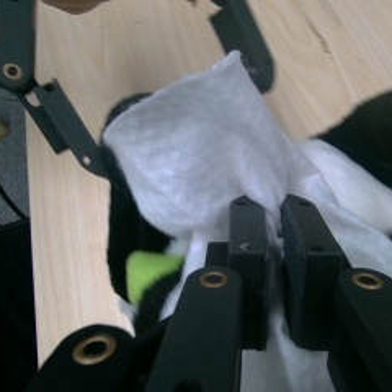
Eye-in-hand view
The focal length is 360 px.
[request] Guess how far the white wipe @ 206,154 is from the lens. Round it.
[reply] 4 in.
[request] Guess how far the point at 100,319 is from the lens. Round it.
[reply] 9 in.
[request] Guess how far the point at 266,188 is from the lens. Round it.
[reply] 4 in.
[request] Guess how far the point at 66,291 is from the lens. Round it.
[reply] 9 in.
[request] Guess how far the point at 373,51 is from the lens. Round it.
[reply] 12 in.
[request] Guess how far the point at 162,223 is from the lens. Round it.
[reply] 4 in.
